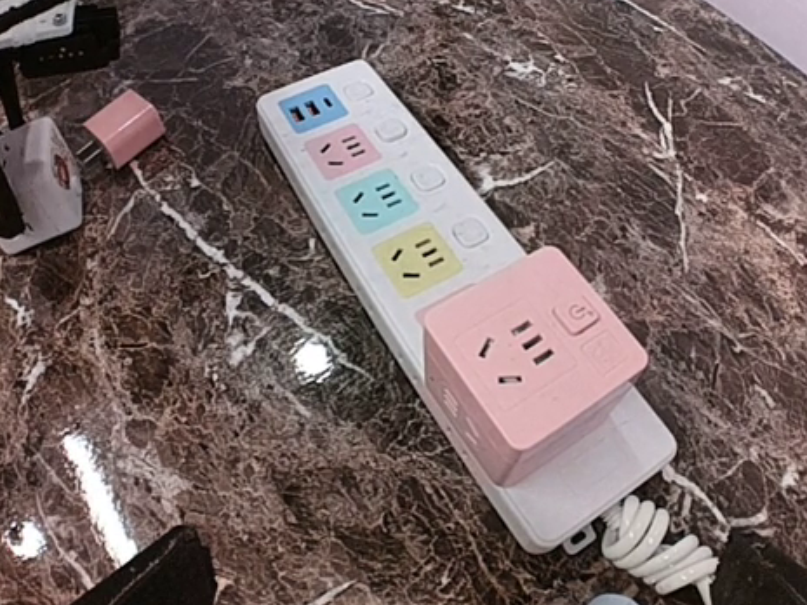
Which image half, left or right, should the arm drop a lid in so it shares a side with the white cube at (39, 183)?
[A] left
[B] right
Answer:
[A] left
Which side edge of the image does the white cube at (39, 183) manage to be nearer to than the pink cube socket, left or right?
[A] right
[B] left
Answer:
[B] left
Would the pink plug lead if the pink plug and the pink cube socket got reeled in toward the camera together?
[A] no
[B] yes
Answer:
[A] no
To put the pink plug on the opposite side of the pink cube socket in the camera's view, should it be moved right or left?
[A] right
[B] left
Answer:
[A] right
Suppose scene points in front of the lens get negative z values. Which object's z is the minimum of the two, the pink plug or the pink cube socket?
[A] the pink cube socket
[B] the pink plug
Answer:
[B] the pink plug
